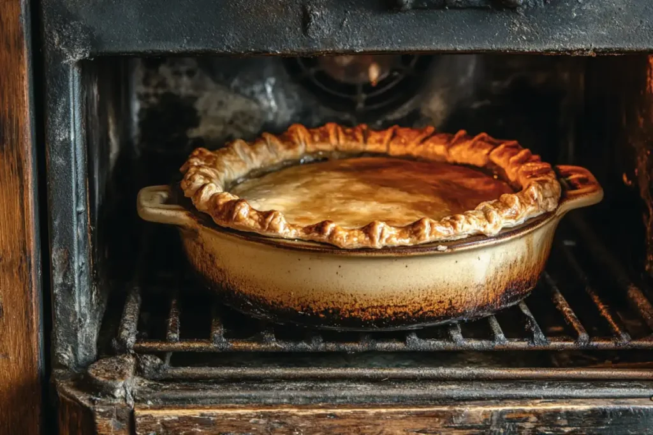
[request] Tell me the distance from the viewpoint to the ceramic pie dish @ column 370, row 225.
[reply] Approximately 33.4 inches
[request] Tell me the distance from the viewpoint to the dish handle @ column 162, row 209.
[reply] Approximately 35.7 inches
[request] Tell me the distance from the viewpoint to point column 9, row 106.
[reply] Approximately 32.1 inches
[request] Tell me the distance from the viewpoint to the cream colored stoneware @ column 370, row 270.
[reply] Approximately 33.6 inches
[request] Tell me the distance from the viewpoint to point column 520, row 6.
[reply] Approximately 32.1 inches
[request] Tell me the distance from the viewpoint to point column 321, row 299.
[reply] Approximately 34.2 inches
